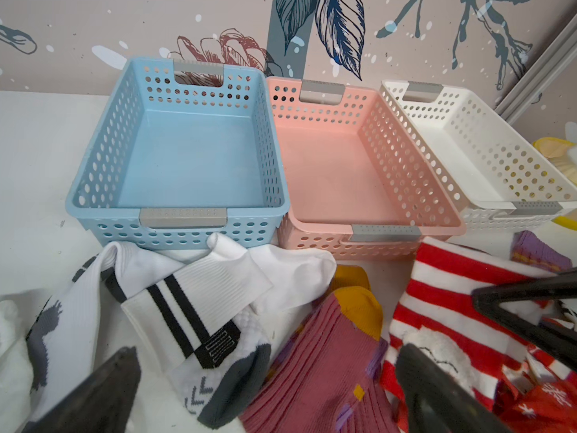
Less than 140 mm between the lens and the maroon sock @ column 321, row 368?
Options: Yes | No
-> No
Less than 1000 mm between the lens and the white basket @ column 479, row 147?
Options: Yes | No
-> Yes
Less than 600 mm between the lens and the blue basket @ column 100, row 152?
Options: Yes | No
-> Yes
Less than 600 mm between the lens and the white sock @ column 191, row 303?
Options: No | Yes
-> Yes
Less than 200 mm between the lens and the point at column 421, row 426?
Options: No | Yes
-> Yes
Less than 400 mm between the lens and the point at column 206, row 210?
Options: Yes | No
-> Yes
